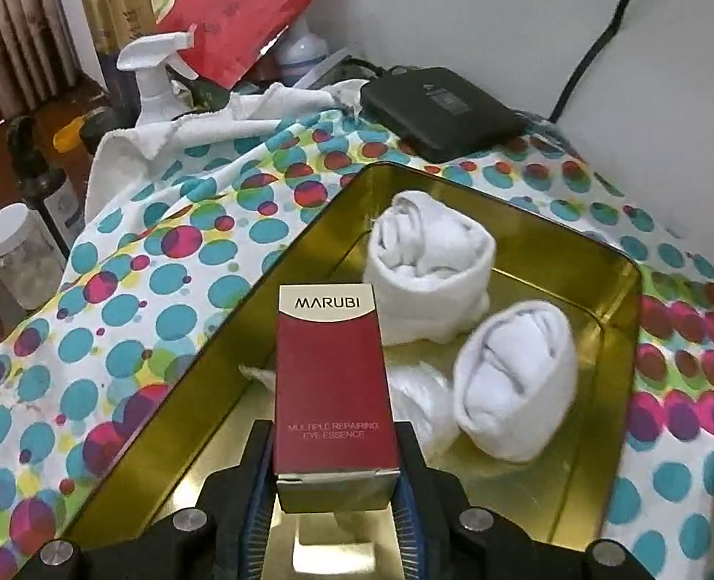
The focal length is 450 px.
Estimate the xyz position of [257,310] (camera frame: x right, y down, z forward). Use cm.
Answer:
(-4.1, 0.8, 18.1)

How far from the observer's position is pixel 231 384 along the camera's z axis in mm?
183

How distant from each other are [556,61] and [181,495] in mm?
389

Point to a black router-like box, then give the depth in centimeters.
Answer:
(444, 106), 33.8 centimeters

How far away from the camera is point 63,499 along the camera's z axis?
163mm

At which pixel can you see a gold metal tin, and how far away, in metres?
(590, 409), 0.191 metres

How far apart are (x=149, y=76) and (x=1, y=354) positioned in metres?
0.28

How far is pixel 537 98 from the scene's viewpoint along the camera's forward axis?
0.34 metres

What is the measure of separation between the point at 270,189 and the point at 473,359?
0.19 meters

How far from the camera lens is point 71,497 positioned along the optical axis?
16.5cm

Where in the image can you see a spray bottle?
[156, 74]

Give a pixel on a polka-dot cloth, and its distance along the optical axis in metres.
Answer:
(160, 278), 0.252 metres

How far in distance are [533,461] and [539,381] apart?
1.89 inches

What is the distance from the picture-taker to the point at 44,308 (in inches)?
9.37

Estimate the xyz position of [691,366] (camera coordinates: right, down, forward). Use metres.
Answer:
(0.205, 0.042, 0.216)

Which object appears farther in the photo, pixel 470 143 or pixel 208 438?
pixel 470 143

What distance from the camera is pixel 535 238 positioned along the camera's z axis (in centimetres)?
21.7

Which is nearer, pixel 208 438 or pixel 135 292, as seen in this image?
pixel 208 438

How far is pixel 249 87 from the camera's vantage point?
41.7 cm

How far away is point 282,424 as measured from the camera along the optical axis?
0.10 m

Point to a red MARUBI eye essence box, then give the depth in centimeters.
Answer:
(331, 387), 10.9 centimeters

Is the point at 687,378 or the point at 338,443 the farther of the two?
the point at 687,378
